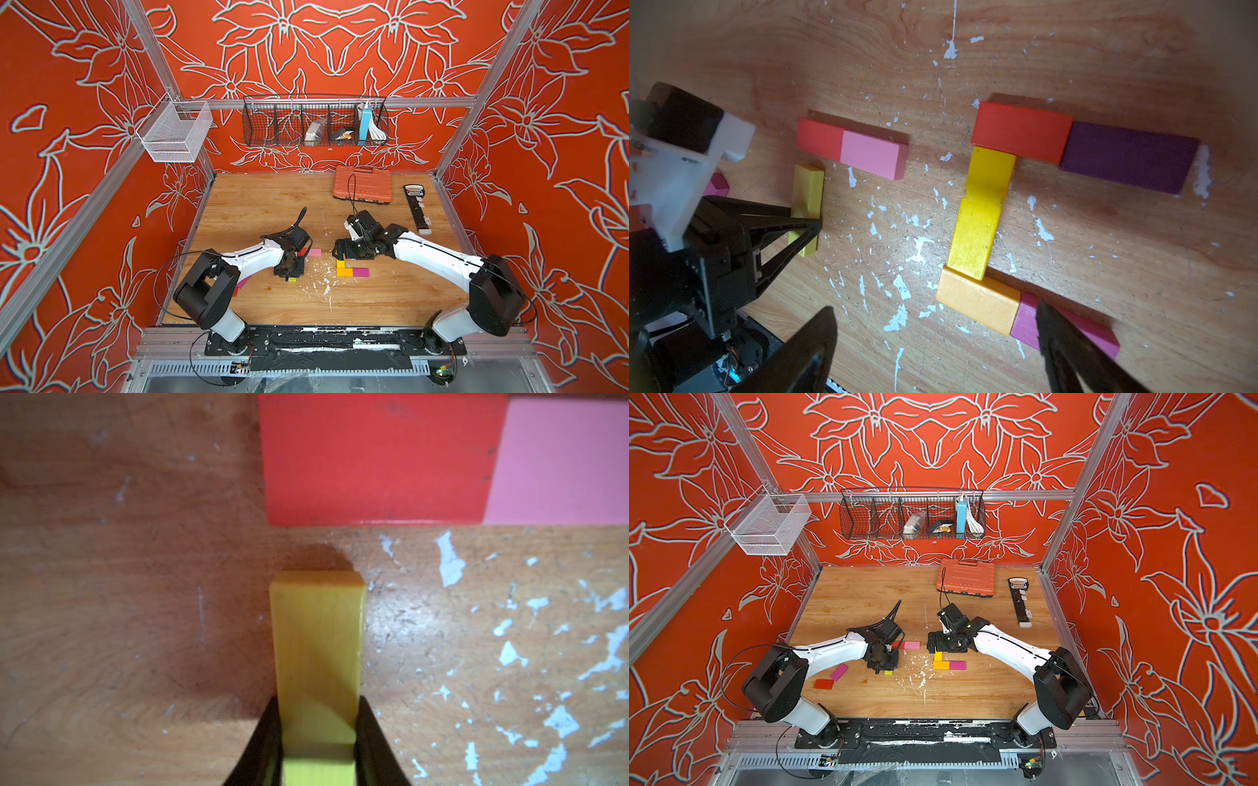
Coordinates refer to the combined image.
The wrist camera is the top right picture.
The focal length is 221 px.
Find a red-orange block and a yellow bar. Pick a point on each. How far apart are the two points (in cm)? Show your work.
Red-orange block: at (1021, 131), depth ≈ 14.6 cm
Yellow bar: at (981, 210), depth ≈ 16.0 cm
Gap across the image ≈ 5.5 cm
Depth gap = 16.0 - 14.6 = 1.4 cm
Distance = sqrt(gap across the image^2 + depth gap^2) = sqrt(5.5^2 + 1.4^2) = 5.7 cm
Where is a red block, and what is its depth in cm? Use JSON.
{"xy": [819, 138], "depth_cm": 21.2}
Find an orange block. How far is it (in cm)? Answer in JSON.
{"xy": [978, 297], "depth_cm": 16.7}
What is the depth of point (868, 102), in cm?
20.6
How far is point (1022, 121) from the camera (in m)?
0.145
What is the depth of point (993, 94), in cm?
16.3
